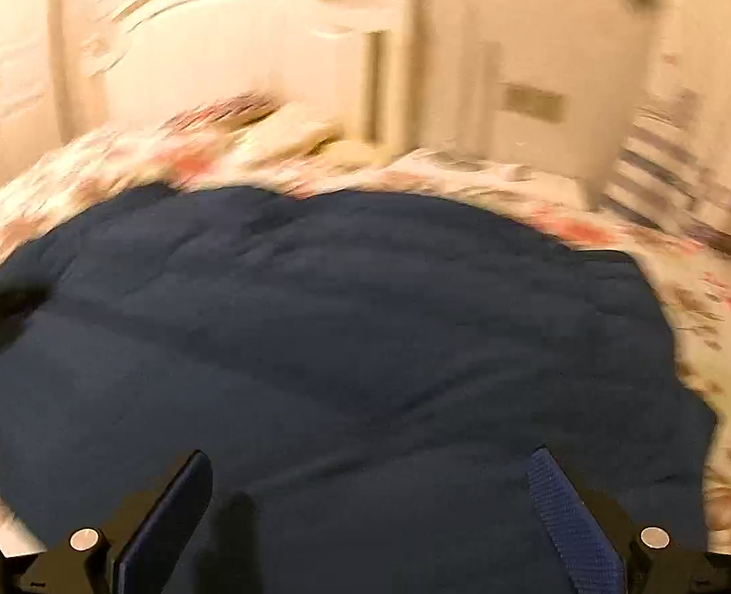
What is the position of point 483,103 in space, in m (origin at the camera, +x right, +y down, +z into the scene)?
(0.332, -0.563, 1.074)

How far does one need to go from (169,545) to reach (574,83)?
1252 mm

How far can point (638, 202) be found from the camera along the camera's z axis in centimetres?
74.9

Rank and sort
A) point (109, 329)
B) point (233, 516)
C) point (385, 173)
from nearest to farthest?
point (233, 516) < point (109, 329) < point (385, 173)

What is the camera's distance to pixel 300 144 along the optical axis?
3.436ft

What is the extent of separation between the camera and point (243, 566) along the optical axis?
4.48 inches

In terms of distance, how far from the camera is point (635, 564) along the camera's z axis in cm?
5.5

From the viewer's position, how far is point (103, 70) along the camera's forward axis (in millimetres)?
1431

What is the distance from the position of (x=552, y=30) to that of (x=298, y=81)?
77.7cm

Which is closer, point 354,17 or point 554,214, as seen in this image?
point 554,214

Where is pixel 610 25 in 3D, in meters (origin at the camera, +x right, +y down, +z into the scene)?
(0.647, -0.759, 0.800)

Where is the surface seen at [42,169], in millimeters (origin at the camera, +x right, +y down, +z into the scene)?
(-510, -221, 493)

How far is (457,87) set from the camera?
1.074m

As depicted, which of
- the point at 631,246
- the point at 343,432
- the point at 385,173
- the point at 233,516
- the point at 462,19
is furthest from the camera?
the point at 462,19

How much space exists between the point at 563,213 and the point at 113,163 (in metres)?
0.597

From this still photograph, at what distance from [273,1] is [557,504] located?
1.438 metres

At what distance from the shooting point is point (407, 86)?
109.0 centimetres

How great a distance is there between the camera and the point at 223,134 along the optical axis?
24.29 inches

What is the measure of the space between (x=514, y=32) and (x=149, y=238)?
1.111 m

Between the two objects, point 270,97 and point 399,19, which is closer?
point 399,19

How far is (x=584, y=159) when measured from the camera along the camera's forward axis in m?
1.040

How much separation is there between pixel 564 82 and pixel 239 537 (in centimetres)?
122.8

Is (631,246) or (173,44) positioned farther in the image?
(173,44)
